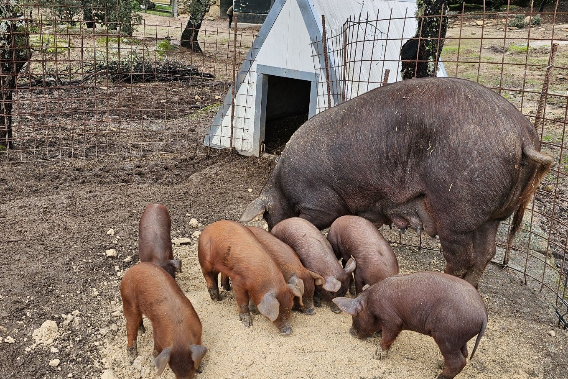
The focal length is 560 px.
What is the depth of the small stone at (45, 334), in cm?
392.4
